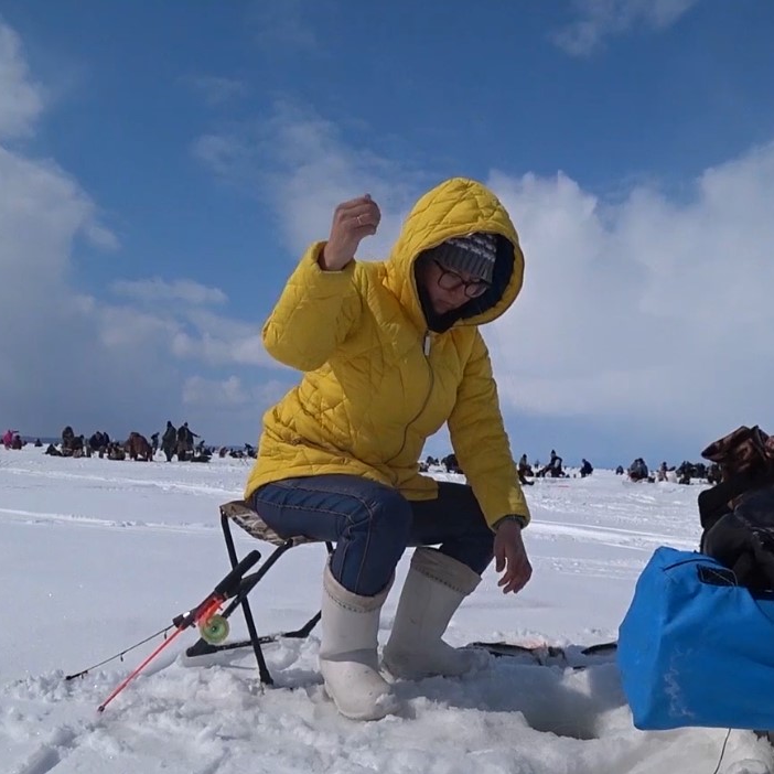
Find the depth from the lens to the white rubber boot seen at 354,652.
Measured from the camera, the white rubber boot seen at 354,652 is 6.6 ft away.

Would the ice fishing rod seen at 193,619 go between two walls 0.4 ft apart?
Yes

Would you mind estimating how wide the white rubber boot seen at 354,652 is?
The white rubber boot seen at 354,652 has a width of 0.4 ft.

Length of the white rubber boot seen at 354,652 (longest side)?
From one end to the other, the white rubber boot seen at 354,652 is roughly 1.0 ft.

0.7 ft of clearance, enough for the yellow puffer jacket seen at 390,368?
No

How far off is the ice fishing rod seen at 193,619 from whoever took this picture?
The ice fishing rod seen at 193,619 is at a depth of 6.9 ft.

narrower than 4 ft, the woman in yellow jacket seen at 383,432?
Yes

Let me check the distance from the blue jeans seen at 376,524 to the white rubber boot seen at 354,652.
The estimated distance from the white rubber boot seen at 354,652 to the blue jeans seen at 376,524 is 0.9 ft.

